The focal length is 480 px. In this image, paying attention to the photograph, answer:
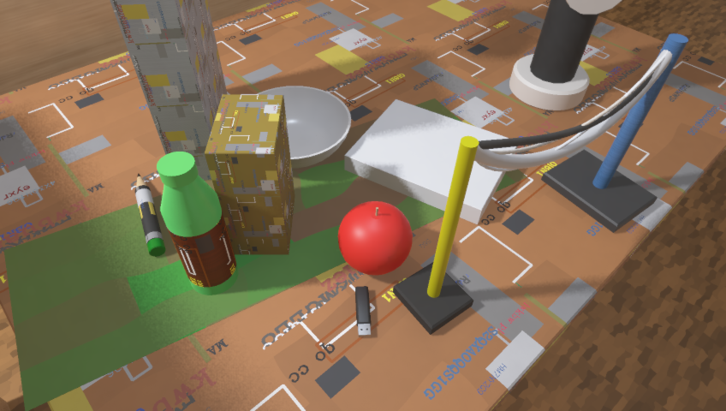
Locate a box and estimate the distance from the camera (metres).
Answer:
(423,157), 0.610 metres

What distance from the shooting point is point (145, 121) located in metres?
0.688

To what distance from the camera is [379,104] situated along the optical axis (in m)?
0.729

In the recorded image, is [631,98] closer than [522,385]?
Yes

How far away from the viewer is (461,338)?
47.1 centimetres

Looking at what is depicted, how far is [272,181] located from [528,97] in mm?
453

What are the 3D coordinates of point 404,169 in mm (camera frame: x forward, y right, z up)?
(595, 51, 45)

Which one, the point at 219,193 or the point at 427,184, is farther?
the point at 427,184

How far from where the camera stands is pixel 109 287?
50.0cm

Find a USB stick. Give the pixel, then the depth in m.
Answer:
(363, 311), 0.478 m

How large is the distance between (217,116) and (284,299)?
0.632ft

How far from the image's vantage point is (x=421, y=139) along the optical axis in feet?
2.082

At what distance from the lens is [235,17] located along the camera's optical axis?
90.5cm

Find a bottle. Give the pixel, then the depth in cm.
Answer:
(196, 225), 42.0 cm

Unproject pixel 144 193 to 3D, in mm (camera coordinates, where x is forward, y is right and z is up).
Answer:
(569, -257, 15)

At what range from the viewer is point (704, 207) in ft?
5.042

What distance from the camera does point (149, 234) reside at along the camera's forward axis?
52.8 centimetres

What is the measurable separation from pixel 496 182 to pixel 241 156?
30.9 centimetres

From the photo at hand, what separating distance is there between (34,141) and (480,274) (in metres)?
0.605
